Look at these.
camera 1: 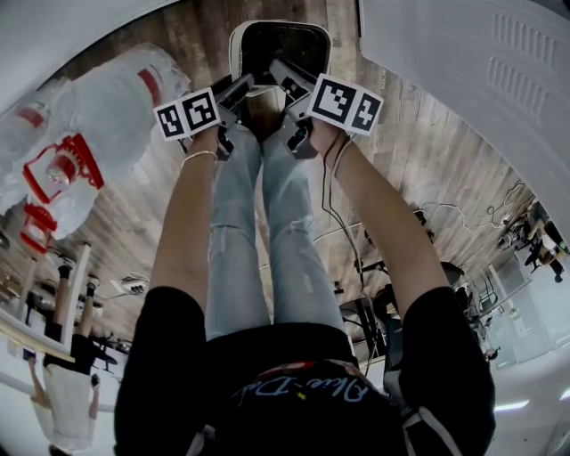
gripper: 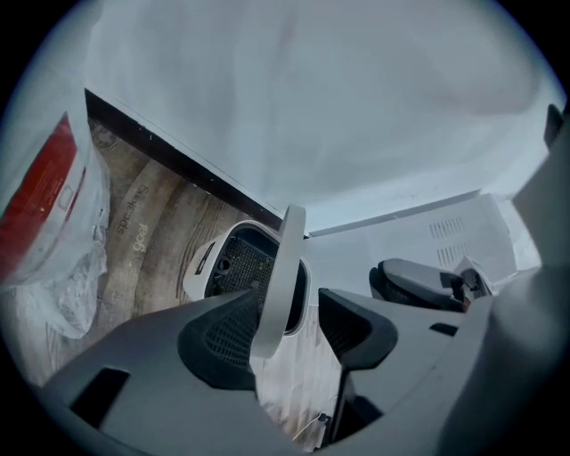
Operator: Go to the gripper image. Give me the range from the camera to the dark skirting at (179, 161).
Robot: The dark skirting at (179, 161) sits about 0.236 meters away.
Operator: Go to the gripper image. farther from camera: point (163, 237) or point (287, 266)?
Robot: I'd go with point (163, 237).
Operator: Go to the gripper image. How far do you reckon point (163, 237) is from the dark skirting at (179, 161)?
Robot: Best guess: 0.173 meters.
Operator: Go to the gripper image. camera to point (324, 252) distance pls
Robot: Estimated at 0.504 meters.
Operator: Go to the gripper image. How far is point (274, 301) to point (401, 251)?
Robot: My estimate is 0.449 meters.
